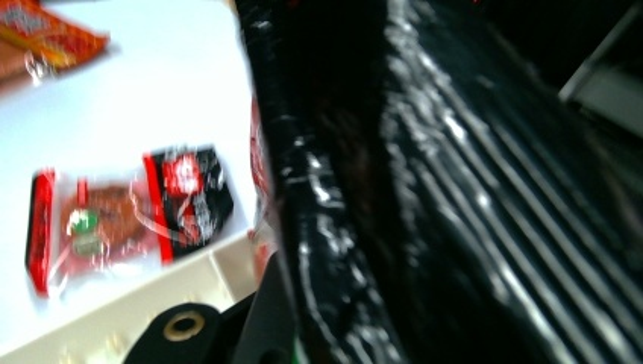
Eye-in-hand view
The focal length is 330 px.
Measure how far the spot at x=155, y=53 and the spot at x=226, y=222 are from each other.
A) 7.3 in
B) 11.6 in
B) 11.6 in
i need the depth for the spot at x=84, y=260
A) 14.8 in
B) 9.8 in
B) 9.8 in
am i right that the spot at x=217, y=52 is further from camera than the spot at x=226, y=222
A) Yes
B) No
A) Yes
